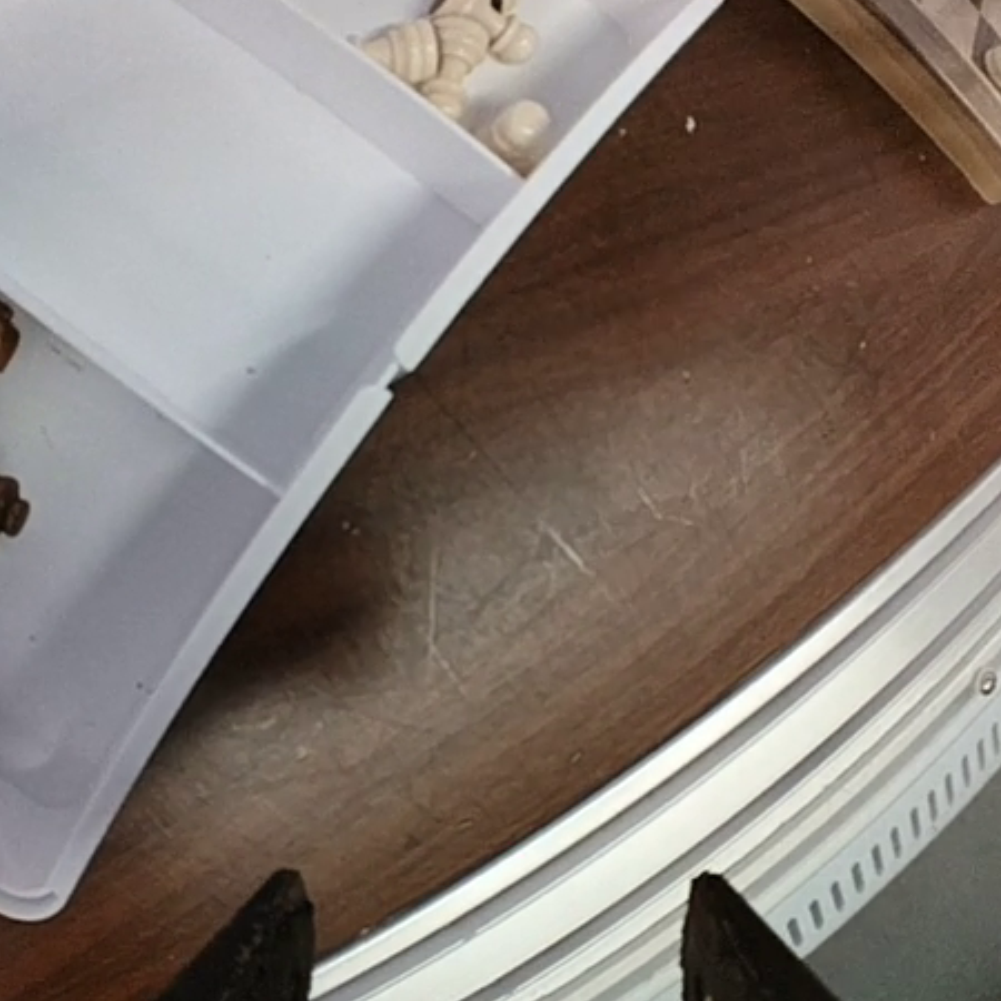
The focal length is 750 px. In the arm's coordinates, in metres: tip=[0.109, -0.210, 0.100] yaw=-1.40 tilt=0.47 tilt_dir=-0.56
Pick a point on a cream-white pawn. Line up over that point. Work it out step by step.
Cream-white pawn: at (519, 134)
Spot straight below the gripper: (377, 709)
Offset right in the image ~ 0.024 m
Offset up in the image ~ 0.133 m
Image right, in the arm's axes = (cos(yaw), sin(yaw)) = (cos(-1.40), sin(-1.40)) = (0.170, -0.985)
Image up, in the arm's axes = (-sin(yaw), cos(yaw)) = (0.985, 0.170)
Move = offset right * image right + offset up * image up = 0.024 * (0.170, -0.985) + 0.133 * (0.985, 0.170) = (0.135, -0.001) m
New position = tip + move = (0.109, -0.210) + (0.135, -0.001) = (0.244, -0.211) m
Length of the move = sqrt(0.135**2 + (-0.001)**2) = 0.135 m
Lined up before the move (within 0.02 m)? 0.135 >= 0.02, so no
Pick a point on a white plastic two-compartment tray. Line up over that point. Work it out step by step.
White plastic two-compartment tray: at (236, 230)
Spot straight below the gripper: (377, 709)
Offset right in the image ~ -0.034 m
Offset up in the image ~ 0.114 m
Image right, in the arm's axes = (cos(yaw), sin(yaw)) = (cos(-1.40), sin(-1.40)) = (0.170, -0.985)
Image up, in the arm's axes = (-sin(yaw), cos(yaw)) = (0.985, 0.170)
Move = offset right * image right + offset up * image up = -0.034 * (0.170, -0.985) + 0.114 * (0.985, 0.170) = (0.107, 0.053) m
New position = tip + move = (0.109, -0.210) + (0.107, 0.053) = (0.216, -0.157) m
Length of the move = sqrt(0.107**2 + 0.053**2) = 0.119 m
Lined up before the move (within 0.02 m)? 0.119 >= 0.02, so no
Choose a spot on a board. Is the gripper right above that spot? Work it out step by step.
Board: at (924, 30)
Spot straight below the gripper: (377, 709)
Offset right in the image ~ 0.173 m
Offset up in the image ~ 0.215 m
Image right, in the arm's axes = (cos(yaw), sin(yaw)) = (cos(-1.40), sin(-1.40)) = (0.170, -0.985)
Image up, in the arm's axes = (-sin(yaw), cos(yaw)) = (0.985, 0.170)
Move = offset right * image right + offset up * image up = 0.173 * (0.170, -0.985) + 0.215 * (0.985, 0.170) = (0.241, -0.134) m
New position = tip + move = (0.109, -0.210) + (0.241, -0.134) = (0.350, -0.344) m
Length of the move = sqrt(0.241**2 + (-0.134)**2) = 0.276 m
Lined up (within 0.02 m)? 0.276 >= 0.02, so no
